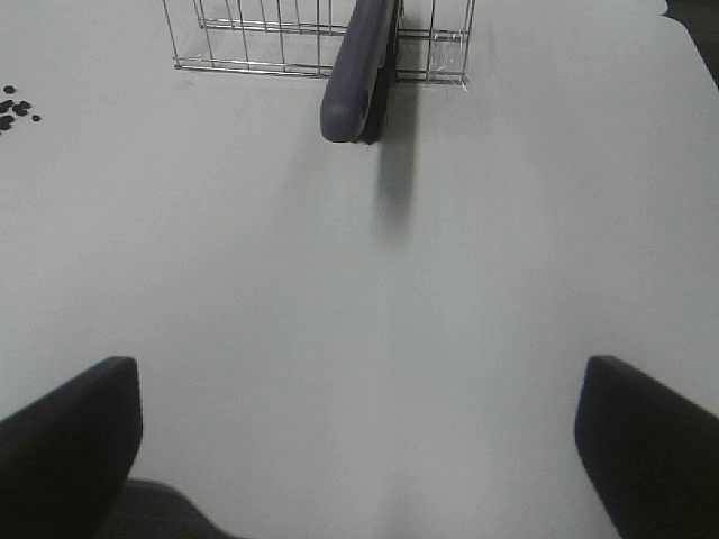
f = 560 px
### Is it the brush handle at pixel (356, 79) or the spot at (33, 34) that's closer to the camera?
the brush handle at pixel (356, 79)

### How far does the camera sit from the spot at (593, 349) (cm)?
38.4 cm

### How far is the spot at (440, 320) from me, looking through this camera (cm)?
39.5 cm

